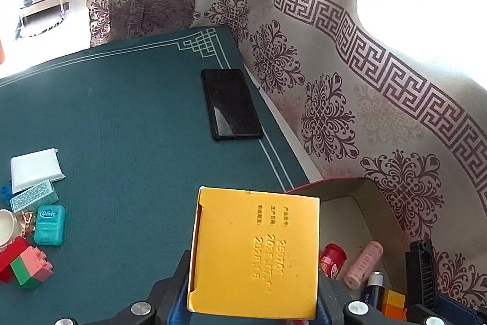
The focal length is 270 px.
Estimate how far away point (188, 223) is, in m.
0.313
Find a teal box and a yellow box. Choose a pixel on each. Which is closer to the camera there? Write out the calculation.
Teal box: at (50, 220), depth ~ 25.5 cm
Yellow box: at (254, 263), depth ~ 9.0 cm
Compare the depths: 9.0 < 25.5
Closer: yellow box
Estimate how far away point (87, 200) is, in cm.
29.5
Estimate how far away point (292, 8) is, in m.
0.309
